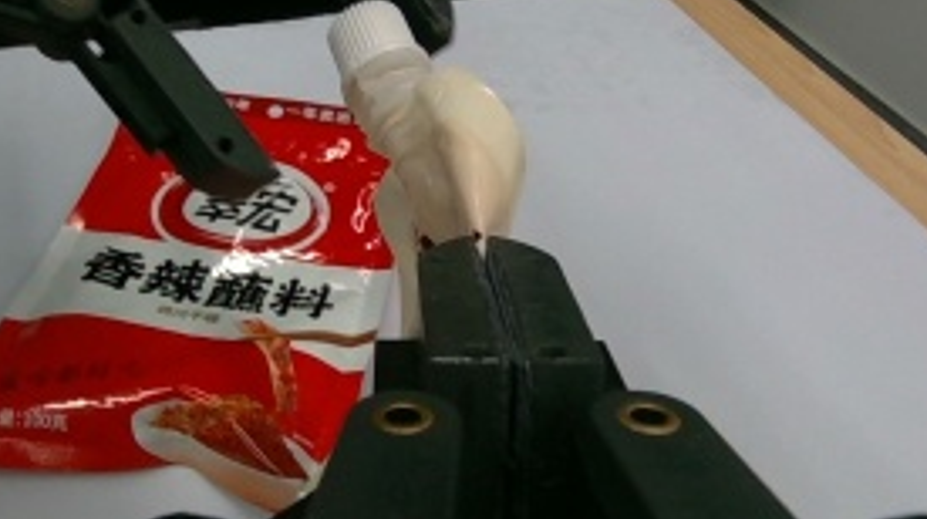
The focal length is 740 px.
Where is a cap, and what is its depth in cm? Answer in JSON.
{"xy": [369, 25], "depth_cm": 16.3}
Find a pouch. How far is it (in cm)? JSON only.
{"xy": [453, 146], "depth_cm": 13.5}
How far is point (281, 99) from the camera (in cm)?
40.0
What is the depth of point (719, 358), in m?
0.330
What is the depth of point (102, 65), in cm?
14.0
